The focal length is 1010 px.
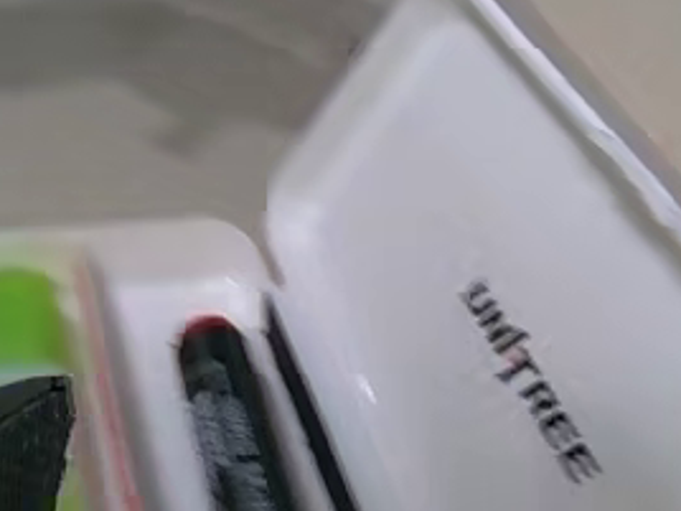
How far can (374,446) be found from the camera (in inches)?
9.07

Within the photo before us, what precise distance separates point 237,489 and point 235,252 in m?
0.089

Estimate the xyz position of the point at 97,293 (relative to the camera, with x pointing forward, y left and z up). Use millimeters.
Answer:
(271, 66, -10)

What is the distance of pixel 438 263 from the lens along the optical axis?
0.232 m

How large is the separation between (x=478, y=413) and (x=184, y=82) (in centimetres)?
21.5

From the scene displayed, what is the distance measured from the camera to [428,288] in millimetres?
233

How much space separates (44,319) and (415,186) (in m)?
0.095

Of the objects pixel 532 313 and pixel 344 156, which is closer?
pixel 532 313

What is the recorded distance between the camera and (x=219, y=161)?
34.6 centimetres

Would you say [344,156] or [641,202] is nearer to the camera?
[641,202]

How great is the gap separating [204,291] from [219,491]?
8.2 cm

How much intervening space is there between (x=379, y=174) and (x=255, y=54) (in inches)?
6.32

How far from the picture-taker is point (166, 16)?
0.413 metres

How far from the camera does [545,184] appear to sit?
213 millimetres

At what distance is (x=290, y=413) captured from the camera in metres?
0.253

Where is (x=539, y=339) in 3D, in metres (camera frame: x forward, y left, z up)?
(0.201, -0.040, -0.017)

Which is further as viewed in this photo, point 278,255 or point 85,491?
point 278,255

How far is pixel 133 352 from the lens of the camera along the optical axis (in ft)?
0.877

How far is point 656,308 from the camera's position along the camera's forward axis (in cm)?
18.0

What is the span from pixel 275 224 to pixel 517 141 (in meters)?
0.081

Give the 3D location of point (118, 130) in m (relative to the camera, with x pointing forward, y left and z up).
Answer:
(0.352, 0.077, 0.043)
